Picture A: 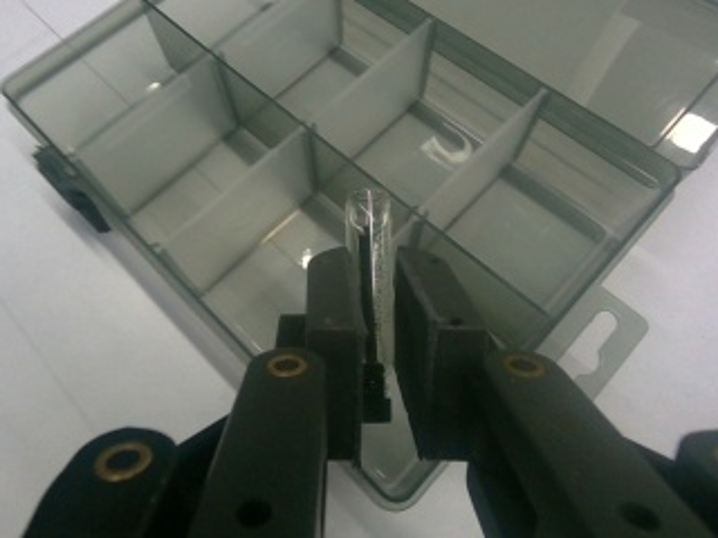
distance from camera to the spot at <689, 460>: 0.059 m
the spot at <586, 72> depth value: 0.215 m
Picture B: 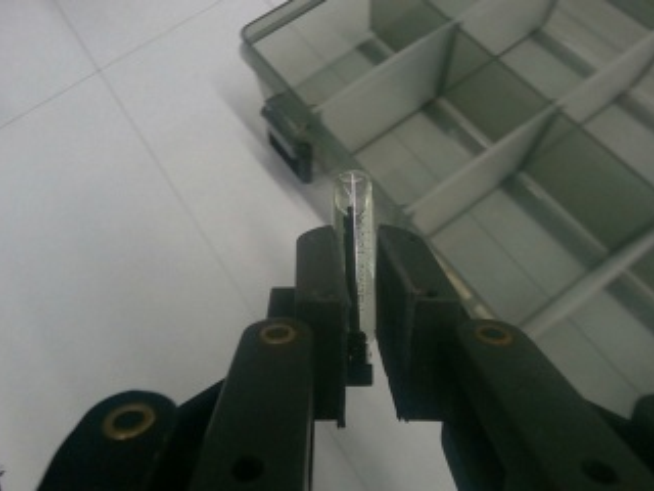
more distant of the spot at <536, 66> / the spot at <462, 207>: the spot at <536, 66>
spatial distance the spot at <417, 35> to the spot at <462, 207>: 0.074 m
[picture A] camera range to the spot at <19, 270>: 0.184 m
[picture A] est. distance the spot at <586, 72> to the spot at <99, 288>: 0.220 m
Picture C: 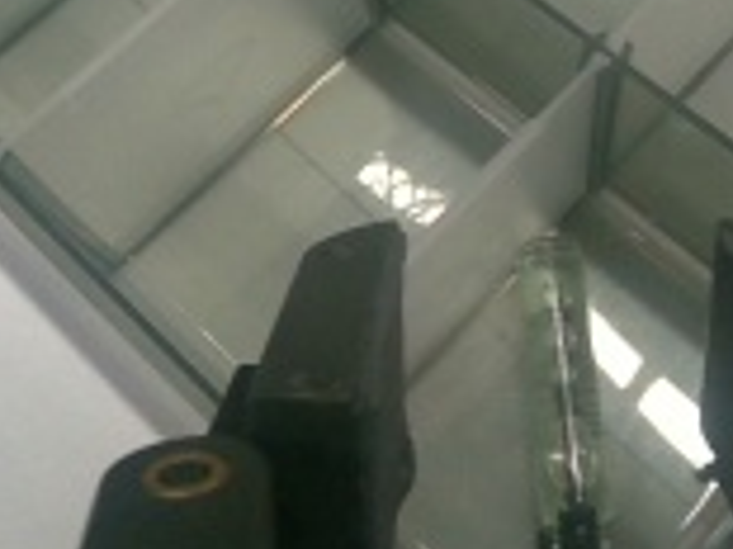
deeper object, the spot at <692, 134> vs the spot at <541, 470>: the spot at <541, 470>
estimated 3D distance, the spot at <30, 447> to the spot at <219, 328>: 0.034 m
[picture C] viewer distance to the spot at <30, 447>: 0.164 m
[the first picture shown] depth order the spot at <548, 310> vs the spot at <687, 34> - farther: the spot at <687, 34>
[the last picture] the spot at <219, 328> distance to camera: 0.164 m
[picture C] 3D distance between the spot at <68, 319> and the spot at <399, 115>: 0.063 m
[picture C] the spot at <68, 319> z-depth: 0.170 m
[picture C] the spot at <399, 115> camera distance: 0.171 m
